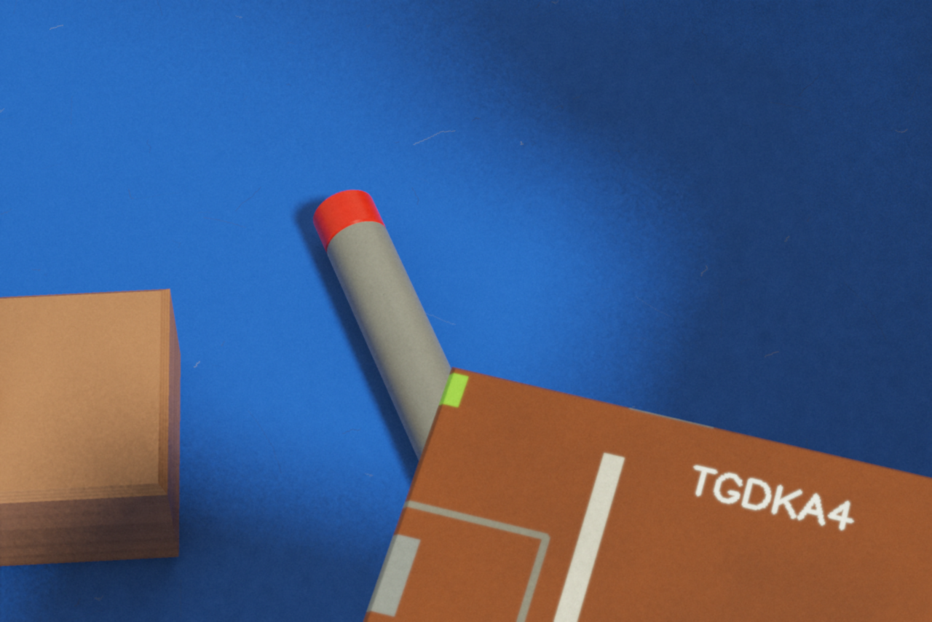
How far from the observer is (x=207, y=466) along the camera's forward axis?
603mm

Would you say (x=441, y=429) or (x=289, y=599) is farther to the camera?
(x=289, y=599)

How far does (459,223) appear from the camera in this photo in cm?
64.7

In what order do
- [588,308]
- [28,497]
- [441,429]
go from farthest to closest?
[588,308] → [28,497] → [441,429]

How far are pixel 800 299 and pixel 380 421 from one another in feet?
0.366

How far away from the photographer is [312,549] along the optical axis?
1.935 ft

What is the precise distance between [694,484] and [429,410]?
0.197 meters

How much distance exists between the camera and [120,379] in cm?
58.1

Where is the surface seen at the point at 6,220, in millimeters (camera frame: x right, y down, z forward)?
(-119, -23, 648)

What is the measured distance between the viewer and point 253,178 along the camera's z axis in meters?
0.656

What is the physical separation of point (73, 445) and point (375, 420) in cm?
7.9

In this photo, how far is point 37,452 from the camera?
56.9 cm

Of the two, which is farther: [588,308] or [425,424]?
[588,308]

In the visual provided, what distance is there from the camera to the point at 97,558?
58.5 centimetres

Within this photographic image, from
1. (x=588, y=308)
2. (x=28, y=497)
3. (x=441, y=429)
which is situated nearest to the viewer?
(x=441, y=429)

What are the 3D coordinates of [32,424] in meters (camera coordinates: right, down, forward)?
(-0.099, 0.026, 0.573)

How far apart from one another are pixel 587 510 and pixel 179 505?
0.709ft

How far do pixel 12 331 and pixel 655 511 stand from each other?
0.771 ft

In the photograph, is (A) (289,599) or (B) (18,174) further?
(B) (18,174)

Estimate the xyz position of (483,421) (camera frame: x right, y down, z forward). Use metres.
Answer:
(0.003, 0.018, 0.410)

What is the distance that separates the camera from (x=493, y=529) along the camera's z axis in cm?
39.8

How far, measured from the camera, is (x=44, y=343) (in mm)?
587

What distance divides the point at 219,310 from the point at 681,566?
0.850ft
